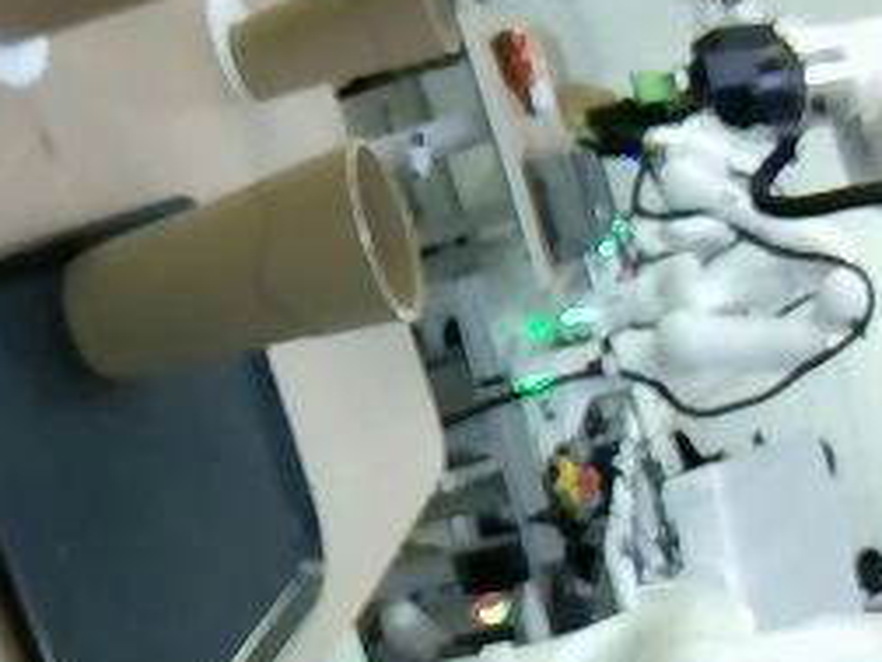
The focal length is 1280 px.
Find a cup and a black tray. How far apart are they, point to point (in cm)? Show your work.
Cup: at (302, 253), depth ≈ 55.7 cm
Black tray: at (148, 527), depth ≈ 63.7 cm
Offset across the image ≈ 15.0 cm
Depth offset = 63.7 - 55.7 = 8.0 cm
Distance = √(offset across the image² + depth offset²) = √(15.0² + 8.0²) = 17.0 cm
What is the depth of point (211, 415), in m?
0.738
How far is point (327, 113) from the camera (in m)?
1.143
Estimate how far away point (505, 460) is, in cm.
241.2
